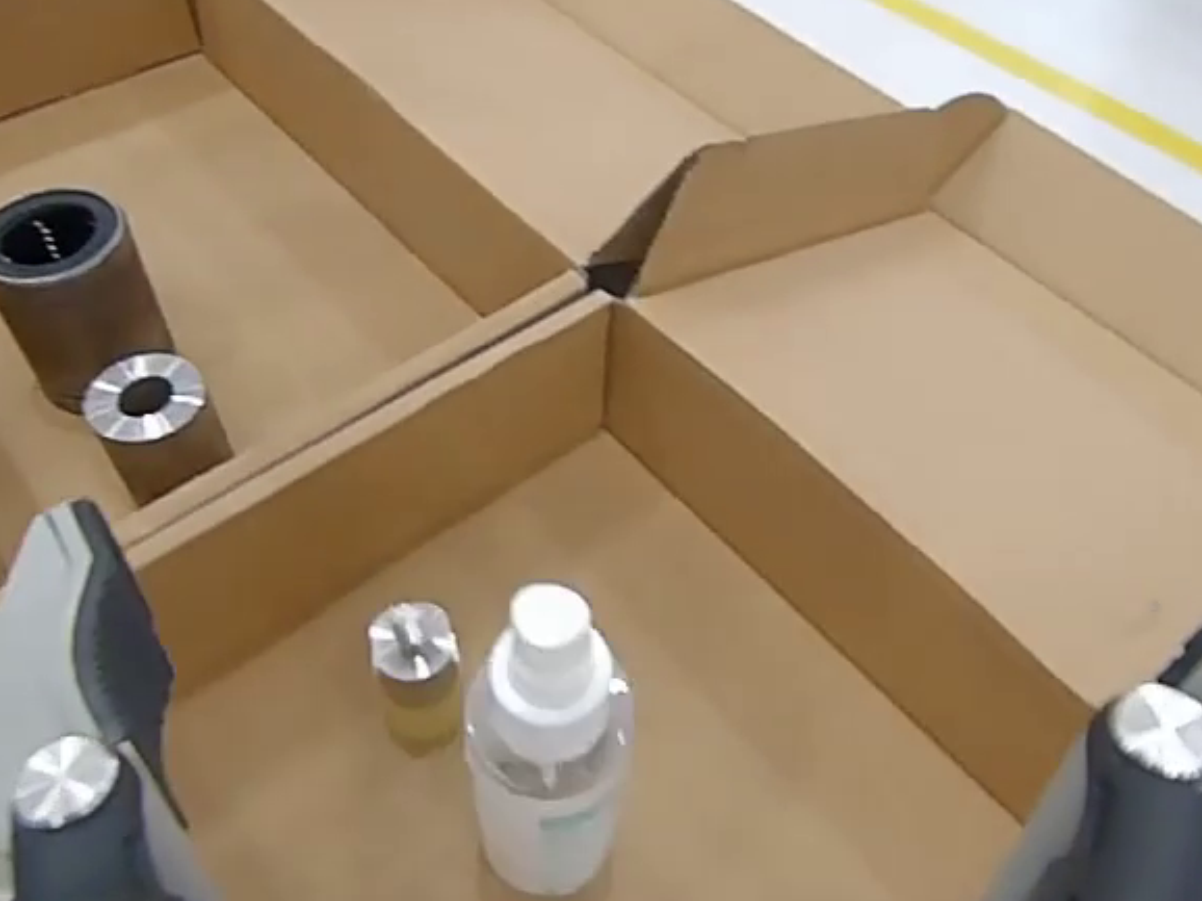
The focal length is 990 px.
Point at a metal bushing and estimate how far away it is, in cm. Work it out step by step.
Position in the image: (59, 261)
Edges: (8, 325), (138, 252)
Span in pixels = √((138 − 8)² + (325 − 252)²) = 149 px
Physical span ≈ 4.9 cm
Distance = focal length × physical span ÷ span in pixels = 990 × 4.9 ÷ 149 = 32.6 cm
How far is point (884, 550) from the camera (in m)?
0.302
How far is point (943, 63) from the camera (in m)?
1.611
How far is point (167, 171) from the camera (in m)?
0.463
